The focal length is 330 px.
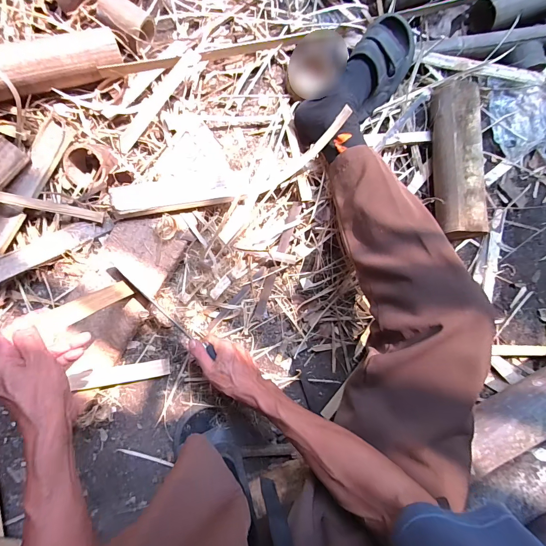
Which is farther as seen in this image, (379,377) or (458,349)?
(379,377)

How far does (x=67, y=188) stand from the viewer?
0.586 m

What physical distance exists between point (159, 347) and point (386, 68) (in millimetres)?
652

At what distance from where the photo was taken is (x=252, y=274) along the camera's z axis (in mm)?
614

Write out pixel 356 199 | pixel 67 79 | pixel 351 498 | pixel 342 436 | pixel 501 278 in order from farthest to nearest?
pixel 501 278 > pixel 67 79 > pixel 356 199 > pixel 342 436 > pixel 351 498

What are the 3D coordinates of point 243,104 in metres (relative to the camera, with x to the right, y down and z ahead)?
(-0.059, -0.332, 0.649)

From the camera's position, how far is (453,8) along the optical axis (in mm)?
695

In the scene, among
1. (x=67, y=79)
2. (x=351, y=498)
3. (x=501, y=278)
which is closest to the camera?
(x=351, y=498)

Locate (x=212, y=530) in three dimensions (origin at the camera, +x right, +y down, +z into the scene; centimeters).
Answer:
(-5.2, 22.1, 28.3)

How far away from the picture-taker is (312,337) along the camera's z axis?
2.134 ft

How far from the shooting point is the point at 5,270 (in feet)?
1.809

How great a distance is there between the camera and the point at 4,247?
579mm

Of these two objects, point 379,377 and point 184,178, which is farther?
point 184,178

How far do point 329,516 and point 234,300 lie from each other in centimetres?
35.3

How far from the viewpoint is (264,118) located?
64.1cm

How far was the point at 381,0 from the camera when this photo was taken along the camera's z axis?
1.987 ft

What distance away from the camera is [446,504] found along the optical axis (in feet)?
1.223

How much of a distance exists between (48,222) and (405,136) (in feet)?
2.225

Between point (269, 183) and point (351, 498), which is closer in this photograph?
point (351, 498)

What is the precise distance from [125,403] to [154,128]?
51.2 cm

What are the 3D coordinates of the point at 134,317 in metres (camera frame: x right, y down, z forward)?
(-0.234, 0.076, 0.558)

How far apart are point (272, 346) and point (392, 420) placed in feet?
0.926

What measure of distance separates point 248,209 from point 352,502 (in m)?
0.451
